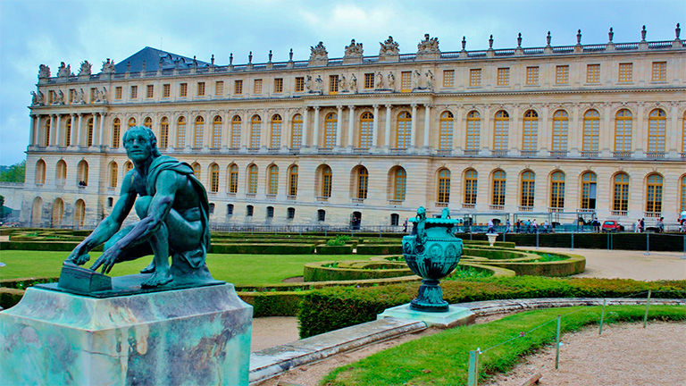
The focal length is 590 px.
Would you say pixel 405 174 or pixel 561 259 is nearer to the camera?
pixel 561 259

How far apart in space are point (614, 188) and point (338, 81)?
2579cm

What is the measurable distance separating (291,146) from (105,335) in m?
54.7

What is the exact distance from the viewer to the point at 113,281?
552 cm

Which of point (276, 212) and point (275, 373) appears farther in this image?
point (276, 212)

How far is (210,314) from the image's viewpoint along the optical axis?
18.4ft

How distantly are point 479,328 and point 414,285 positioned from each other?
362 centimetres

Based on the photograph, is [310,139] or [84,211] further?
[84,211]

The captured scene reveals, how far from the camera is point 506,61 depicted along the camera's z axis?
5053 cm

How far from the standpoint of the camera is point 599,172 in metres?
47.8

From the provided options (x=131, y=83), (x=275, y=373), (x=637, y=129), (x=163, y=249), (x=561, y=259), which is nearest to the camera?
(x=163, y=249)

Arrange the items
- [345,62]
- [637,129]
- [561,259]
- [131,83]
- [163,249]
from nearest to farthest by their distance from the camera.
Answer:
[163,249], [561,259], [637,129], [345,62], [131,83]

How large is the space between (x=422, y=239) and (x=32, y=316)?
6.43 meters

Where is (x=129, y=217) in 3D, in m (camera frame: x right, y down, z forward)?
(-23.33, 2.68, 64.56)

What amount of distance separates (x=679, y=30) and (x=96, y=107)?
58.4m

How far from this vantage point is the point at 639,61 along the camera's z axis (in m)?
47.0

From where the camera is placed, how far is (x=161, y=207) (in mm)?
5496

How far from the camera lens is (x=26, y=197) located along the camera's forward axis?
70.3m

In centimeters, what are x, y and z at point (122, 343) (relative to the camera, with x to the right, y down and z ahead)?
(-177, 121, 476)

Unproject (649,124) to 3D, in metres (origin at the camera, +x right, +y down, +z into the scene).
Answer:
(24.44, -5.44, 47.16)

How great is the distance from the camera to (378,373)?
6.80 meters

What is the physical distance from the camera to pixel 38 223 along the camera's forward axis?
6862 cm

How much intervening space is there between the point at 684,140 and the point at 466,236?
21824 millimetres
